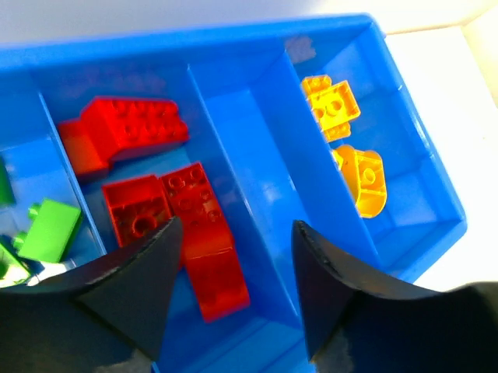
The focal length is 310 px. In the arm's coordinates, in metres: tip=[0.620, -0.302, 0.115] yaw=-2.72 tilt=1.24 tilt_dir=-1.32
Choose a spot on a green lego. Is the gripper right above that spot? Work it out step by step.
Green lego: pixel (50, 235)
Where the gripper would land: (205, 238)
Gap right in the picture ≈ -0.084 m
Gap up in the picture ≈ -0.005 m
Picture right, in the arm's axes = (cos(yaw), sin(yaw)) = (cos(-2.72), sin(-2.72)) = (-0.912, -0.409)
Picture up, in the arm's axes = (-sin(yaw), cos(yaw)) = (0.409, -0.912)
Move = gap right × picture right + gap up × picture up = -0.084 × (-0.912, -0.409) + (-0.005) × (0.409, -0.912) = (0.075, 0.039) m
Target = tip + move = (0.620, -0.302) + (0.075, 0.039) = (0.695, -0.263) m
Distance to move = √(0.075² + 0.039²) = 0.085 m
Lined up (within 0.02 m)? 0.085 ≥ 0.02, so no
